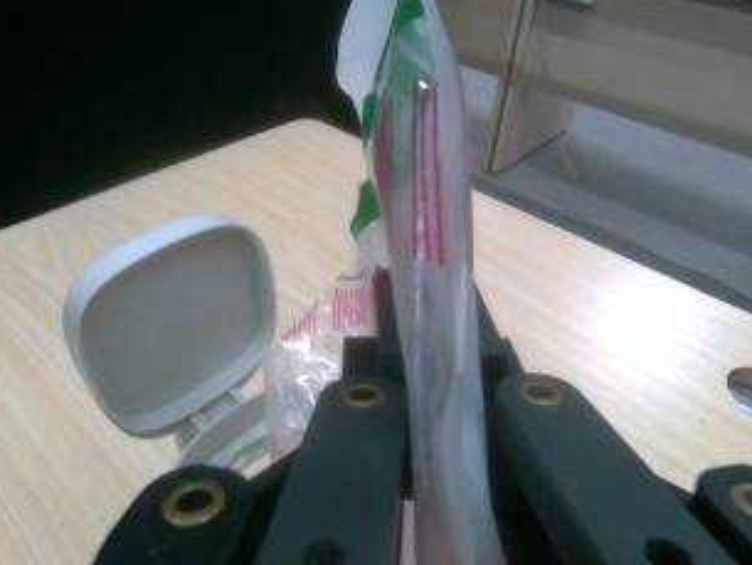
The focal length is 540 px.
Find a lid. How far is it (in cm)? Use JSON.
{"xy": [171, 299], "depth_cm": 18.1}
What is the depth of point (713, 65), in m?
1.35
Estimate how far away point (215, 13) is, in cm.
94.5
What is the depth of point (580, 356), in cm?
38.5
